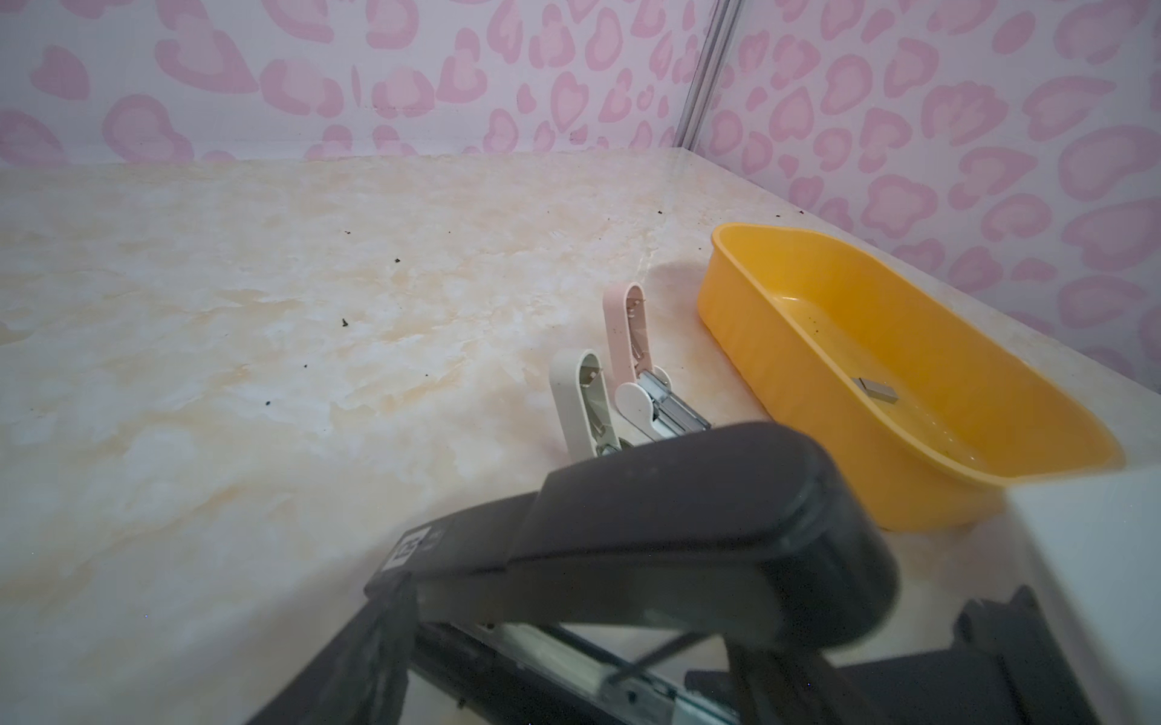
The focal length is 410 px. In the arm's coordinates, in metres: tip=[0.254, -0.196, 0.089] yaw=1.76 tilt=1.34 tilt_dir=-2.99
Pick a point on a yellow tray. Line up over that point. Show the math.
Yellow tray: pixel (812, 315)
Where the gripper would land: (517, 698)
Error right in the image ≈ 0.263 m
Error up in the image ≈ 0.288 m
Image right, in the arm's axes = (cos(yaw), sin(yaw)) = (cos(1.76), sin(1.76)) = (-0.188, 0.982)
Image up, in the arm's axes = (-sin(yaw), cos(yaw)) = (-0.982, -0.188)
Move = error right × image right + error up × image up = 0.263 × (-0.188, 0.982) + 0.288 × (-0.982, -0.188) = (-0.332, 0.204) m
Target = tip + move = (0.254, -0.196) + (-0.332, 0.204) = (-0.078, 0.008) m
Length of the move = √((-0.332)² + 0.204²) = 0.390 m
Lined up already (within 0.02 m)? 0.390 ≥ 0.02, so no
